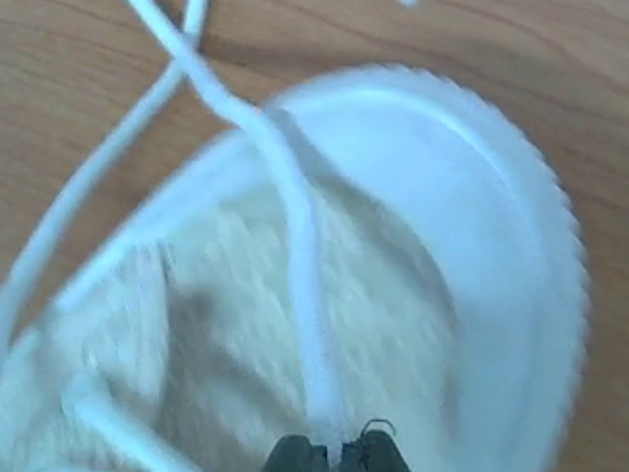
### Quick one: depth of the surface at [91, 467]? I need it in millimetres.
126 millimetres

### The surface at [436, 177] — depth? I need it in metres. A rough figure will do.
0.13 metres

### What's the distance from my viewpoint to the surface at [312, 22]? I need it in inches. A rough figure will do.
8 inches

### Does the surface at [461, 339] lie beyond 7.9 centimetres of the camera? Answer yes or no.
Yes

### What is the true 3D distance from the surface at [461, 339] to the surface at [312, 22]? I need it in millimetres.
103 millimetres

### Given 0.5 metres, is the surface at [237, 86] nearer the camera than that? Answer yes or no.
Yes

